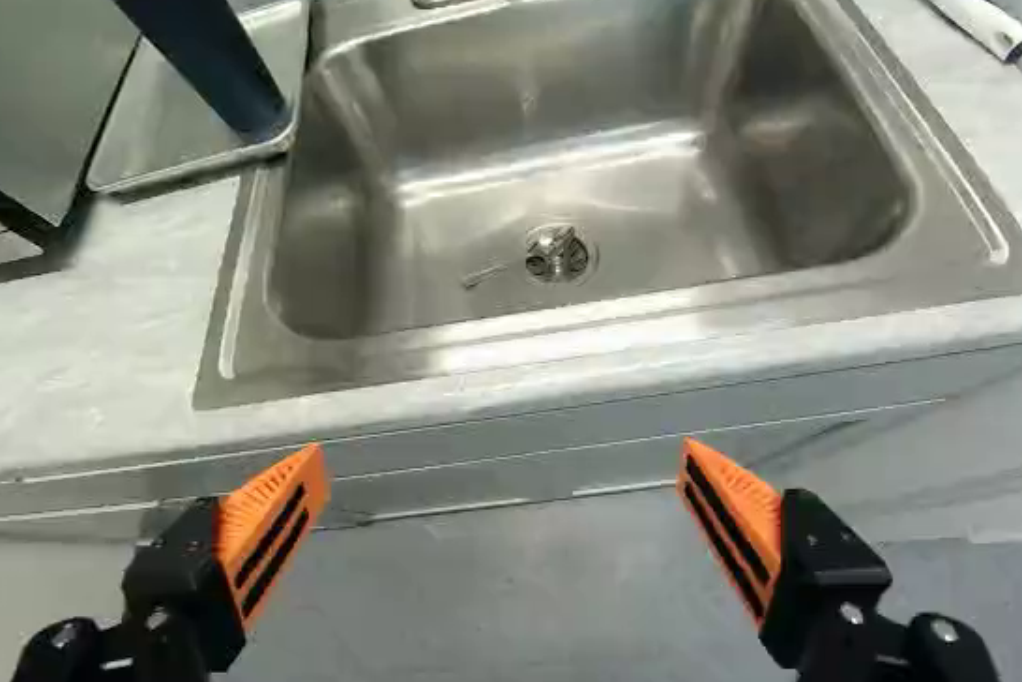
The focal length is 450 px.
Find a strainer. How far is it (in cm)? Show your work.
Location: (558, 253)
Opposite edges: (526, 252), (588, 252)
Span in the image = 588 - 526 = 62 px
Real span ≈ 8.5 cm
Depth = focal length * real span / span in the image = 450 * 8.5 / 62 = 61.7 cm
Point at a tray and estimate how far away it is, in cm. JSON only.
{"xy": [165, 126], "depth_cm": 51.5}
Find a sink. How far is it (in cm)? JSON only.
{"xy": [427, 220], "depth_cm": 66.3}
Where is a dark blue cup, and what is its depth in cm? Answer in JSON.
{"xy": [195, 34], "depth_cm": 39.3}
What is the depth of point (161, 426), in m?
0.358
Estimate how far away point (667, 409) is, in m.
0.359
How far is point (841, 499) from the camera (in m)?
0.730
